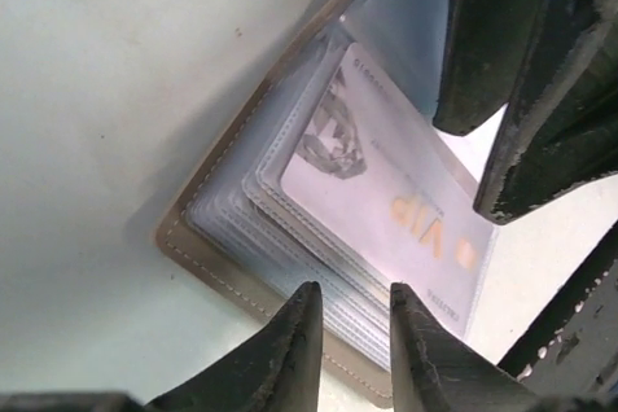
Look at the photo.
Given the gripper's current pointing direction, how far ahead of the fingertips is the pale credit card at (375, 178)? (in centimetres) 3.2 cm
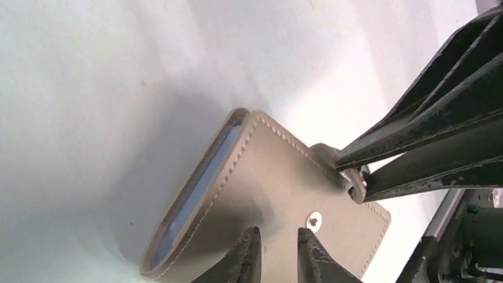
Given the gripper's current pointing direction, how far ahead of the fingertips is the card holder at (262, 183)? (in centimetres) 1.5 cm
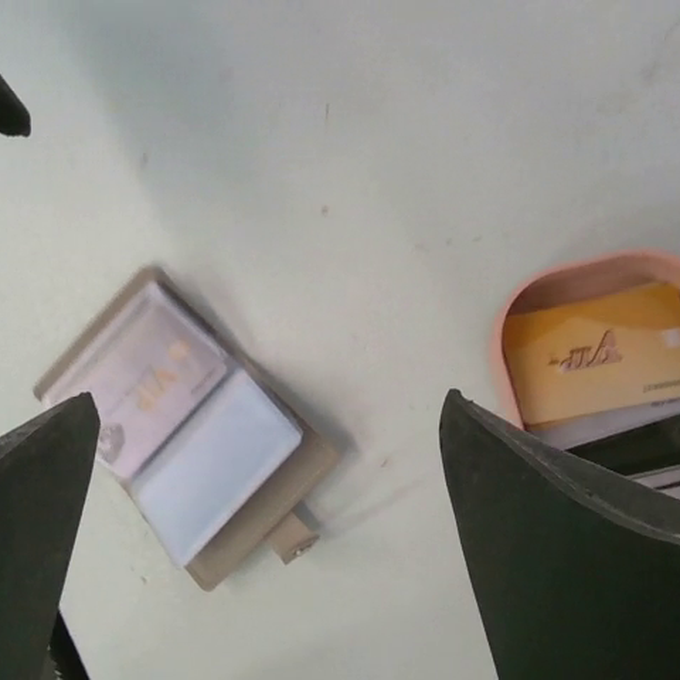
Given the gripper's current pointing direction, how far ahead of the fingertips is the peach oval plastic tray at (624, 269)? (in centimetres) 12.7 cm
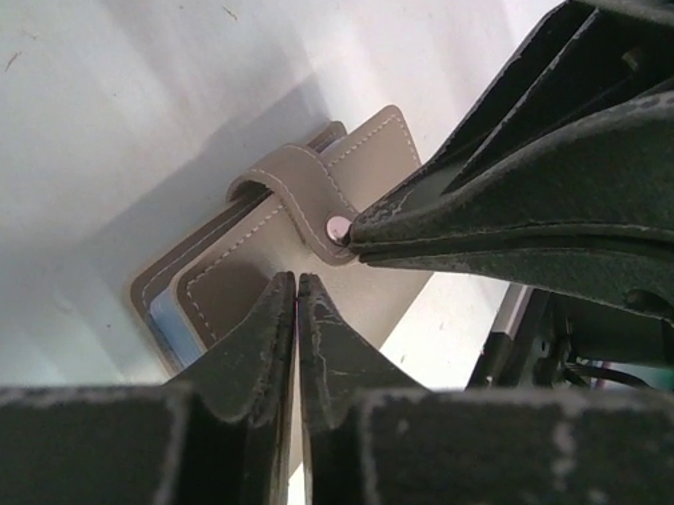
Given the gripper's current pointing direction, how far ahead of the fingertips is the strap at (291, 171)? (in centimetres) 2.7 cm
